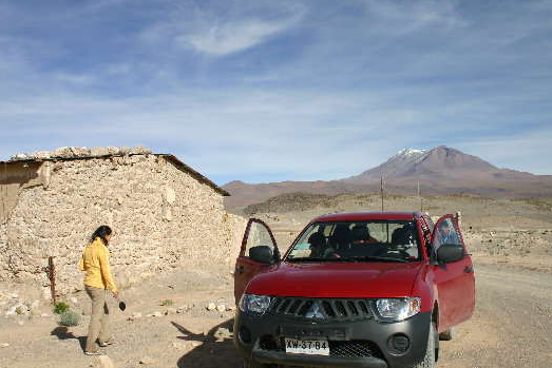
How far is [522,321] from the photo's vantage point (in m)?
7.90

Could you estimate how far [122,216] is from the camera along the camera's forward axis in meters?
11.0

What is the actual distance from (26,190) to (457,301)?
873 centimetres

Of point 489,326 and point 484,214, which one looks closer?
point 489,326

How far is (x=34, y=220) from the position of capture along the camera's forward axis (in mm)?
9930

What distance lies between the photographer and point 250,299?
4.48 m

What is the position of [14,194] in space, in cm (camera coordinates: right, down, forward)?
(-561, 23, 1017)

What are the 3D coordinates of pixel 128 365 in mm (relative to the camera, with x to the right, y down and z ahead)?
(-1768, 2172, 5677)

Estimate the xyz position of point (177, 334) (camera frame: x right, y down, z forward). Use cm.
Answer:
(-150, 231, 729)

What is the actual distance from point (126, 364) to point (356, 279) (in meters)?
3.22

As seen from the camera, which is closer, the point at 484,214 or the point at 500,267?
the point at 500,267

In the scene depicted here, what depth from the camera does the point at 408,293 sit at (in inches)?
158

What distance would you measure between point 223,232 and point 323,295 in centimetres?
1309

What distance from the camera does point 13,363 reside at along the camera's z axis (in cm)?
590

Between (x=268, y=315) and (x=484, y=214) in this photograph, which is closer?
(x=268, y=315)

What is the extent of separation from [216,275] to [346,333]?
34.4 feet

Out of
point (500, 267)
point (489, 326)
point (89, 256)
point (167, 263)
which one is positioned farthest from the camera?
point (500, 267)

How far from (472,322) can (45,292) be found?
824cm

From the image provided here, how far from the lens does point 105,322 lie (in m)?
6.48

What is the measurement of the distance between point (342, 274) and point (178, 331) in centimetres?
406

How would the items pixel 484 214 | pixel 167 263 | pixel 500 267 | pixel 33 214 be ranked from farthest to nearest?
pixel 484 214 > pixel 500 267 > pixel 167 263 > pixel 33 214

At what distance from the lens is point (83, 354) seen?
6268 millimetres

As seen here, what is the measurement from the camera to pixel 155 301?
1084cm
